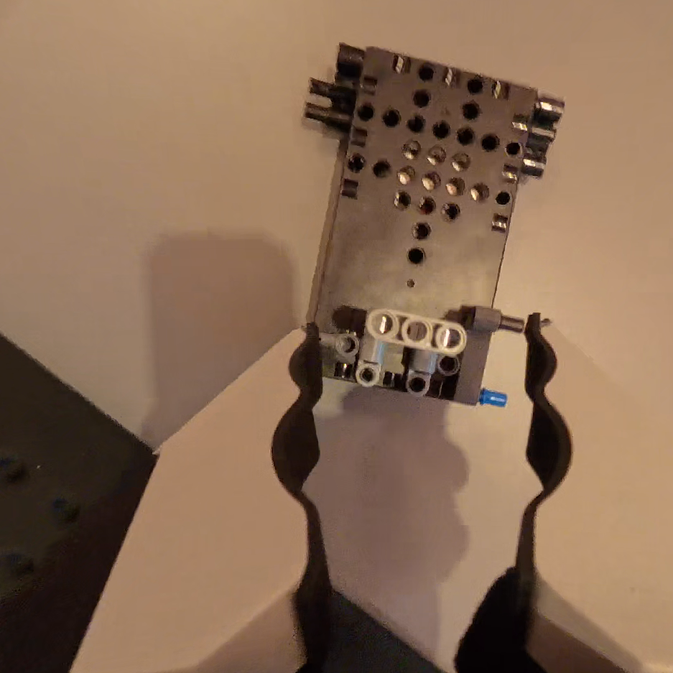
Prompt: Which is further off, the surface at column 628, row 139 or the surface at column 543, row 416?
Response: That's the surface at column 628, row 139.

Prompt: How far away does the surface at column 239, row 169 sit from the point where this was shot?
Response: I'd say 8.5 inches.

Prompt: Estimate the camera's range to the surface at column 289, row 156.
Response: 8.5 inches.

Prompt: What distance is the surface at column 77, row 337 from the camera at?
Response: Depth: 8.7 inches.

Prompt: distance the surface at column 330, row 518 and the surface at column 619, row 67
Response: Straight line: 7.8 inches.

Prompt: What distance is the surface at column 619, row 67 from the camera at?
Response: It's roughly 8.1 inches from the lens.

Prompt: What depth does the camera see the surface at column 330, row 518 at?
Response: It's about 8.5 inches away.

